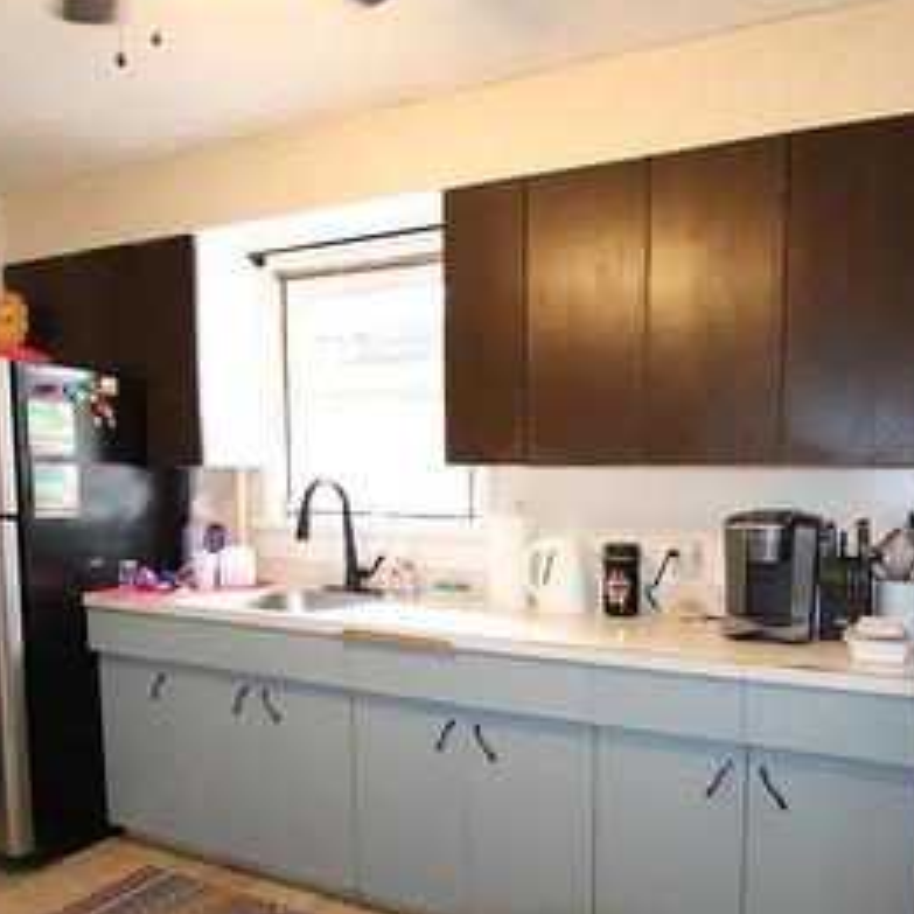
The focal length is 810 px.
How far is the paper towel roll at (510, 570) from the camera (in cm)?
251.4
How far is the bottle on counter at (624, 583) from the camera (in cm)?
238.1
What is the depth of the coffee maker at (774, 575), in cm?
210.5
